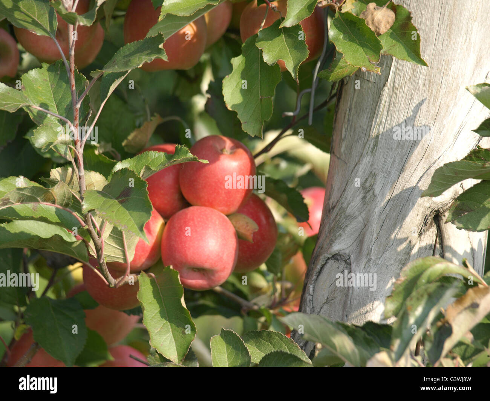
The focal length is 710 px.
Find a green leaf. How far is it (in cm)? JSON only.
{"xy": [251, 88], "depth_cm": 65.0}
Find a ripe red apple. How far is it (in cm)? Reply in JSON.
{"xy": [200, 247], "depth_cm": 64.5}
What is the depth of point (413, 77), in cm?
59.8
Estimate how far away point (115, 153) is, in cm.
77.4
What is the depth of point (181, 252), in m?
0.646
